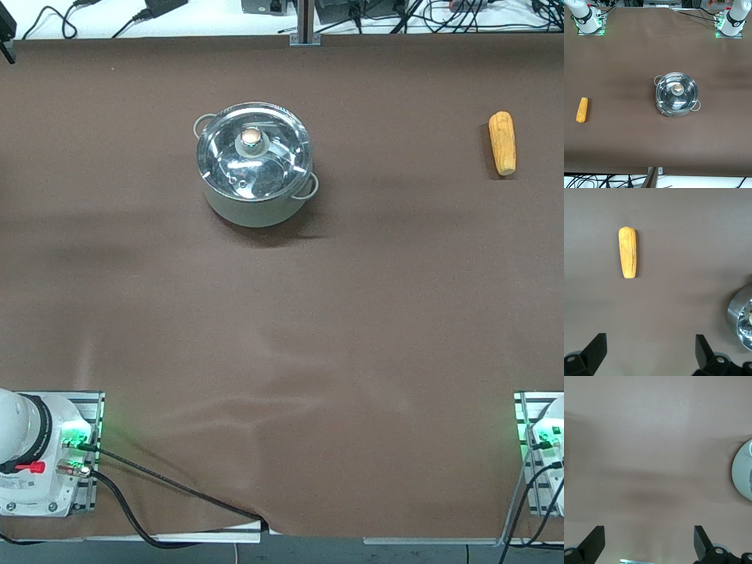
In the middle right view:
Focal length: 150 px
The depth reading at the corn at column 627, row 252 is 45.5 centimeters.
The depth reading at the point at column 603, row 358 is 14.3 centimeters.
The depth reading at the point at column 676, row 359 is 60.1 centimeters.
